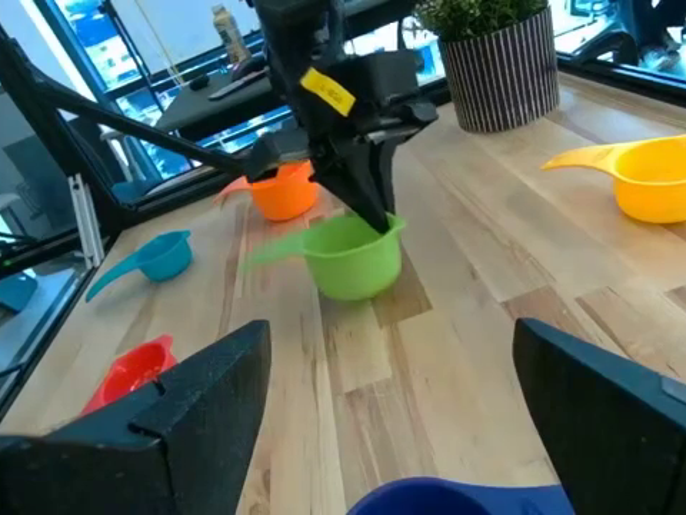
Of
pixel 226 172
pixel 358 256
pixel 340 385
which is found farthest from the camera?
pixel 226 172

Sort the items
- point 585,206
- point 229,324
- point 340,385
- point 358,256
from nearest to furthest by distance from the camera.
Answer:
point 340,385 → point 358,256 → point 585,206 → point 229,324

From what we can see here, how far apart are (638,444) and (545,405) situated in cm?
2.5

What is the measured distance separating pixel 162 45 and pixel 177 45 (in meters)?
0.102

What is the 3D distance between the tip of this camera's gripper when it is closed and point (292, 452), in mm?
211

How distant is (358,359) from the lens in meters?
0.333

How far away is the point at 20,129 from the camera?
2098 mm

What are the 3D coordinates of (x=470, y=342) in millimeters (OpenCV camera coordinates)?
(86, 57, 310)

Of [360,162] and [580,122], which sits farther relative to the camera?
[580,122]

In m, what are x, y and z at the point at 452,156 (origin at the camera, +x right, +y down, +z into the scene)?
(0.132, -0.121, 0.556)

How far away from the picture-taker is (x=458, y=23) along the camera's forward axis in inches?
20.06

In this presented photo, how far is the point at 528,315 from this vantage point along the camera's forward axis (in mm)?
310

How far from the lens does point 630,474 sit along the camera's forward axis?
0.221 feet

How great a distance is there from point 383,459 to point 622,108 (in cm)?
47.2

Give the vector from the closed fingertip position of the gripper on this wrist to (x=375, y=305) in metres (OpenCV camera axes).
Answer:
(0.014, 0.020, 0.268)

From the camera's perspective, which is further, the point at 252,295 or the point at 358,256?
the point at 252,295

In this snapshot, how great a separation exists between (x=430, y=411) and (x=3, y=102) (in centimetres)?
247.9

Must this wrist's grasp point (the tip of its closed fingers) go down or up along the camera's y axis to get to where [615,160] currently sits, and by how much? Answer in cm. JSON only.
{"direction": "up", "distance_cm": 9.3}

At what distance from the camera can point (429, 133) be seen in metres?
0.642

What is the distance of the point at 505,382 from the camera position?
0.899 feet

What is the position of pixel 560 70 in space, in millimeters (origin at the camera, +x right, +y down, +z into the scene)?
(317, -271, 664)

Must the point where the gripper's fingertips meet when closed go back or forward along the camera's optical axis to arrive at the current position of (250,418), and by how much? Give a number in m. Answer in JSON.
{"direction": "back", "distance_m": 0.018}

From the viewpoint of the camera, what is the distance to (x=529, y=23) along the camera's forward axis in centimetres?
49.7

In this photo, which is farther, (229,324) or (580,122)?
(580,122)

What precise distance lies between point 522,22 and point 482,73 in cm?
6.5

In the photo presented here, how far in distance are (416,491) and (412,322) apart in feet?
0.531

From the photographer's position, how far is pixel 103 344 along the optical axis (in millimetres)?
480
